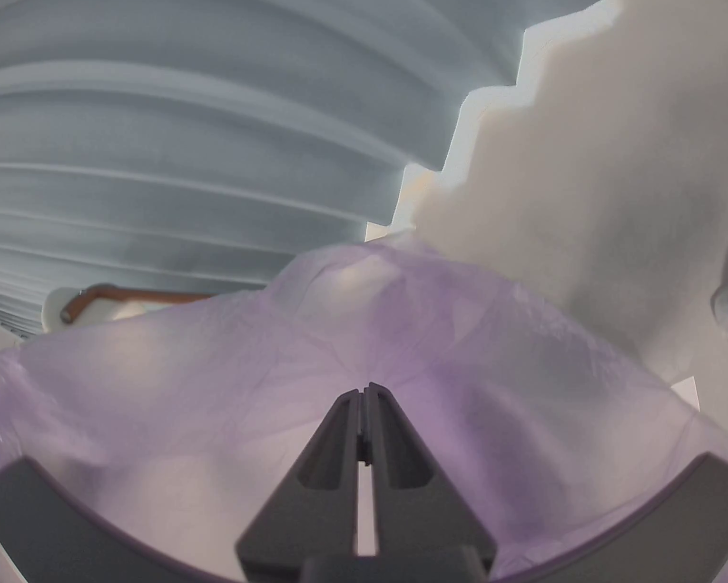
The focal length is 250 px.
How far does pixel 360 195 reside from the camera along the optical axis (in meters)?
0.49

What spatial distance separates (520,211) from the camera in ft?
1.02

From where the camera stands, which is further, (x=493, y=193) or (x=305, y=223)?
(x=305, y=223)

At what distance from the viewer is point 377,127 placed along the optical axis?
0.32 metres

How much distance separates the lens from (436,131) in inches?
14.27

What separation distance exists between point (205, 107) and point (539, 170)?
1.772 ft

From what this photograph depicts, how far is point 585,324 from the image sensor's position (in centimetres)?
22.7

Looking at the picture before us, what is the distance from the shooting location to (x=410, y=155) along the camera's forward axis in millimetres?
367

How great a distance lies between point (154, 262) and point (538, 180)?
2.981ft

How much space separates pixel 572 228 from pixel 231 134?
538 mm

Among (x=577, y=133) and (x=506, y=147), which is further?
(x=506, y=147)

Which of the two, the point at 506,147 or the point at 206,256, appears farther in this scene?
the point at 206,256

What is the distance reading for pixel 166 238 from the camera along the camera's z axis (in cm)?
54.6

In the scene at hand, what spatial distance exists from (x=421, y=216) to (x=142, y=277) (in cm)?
83.6

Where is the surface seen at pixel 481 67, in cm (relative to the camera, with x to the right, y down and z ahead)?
(17.6, -32.9, 25.3)

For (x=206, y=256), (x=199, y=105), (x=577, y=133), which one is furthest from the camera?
(x=206, y=256)

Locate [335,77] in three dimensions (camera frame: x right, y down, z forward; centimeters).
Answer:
(-4.2, -29.4, 26.5)

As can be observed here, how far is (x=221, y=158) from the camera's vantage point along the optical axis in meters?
0.35

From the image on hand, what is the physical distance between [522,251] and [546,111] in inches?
8.71

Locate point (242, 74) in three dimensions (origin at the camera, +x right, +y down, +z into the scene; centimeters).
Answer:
(-15.5, -26.6, 21.7)

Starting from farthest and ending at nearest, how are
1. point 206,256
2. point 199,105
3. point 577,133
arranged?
point 206,256 → point 199,105 → point 577,133

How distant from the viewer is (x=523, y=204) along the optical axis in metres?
0.30

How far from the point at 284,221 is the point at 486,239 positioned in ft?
1.42
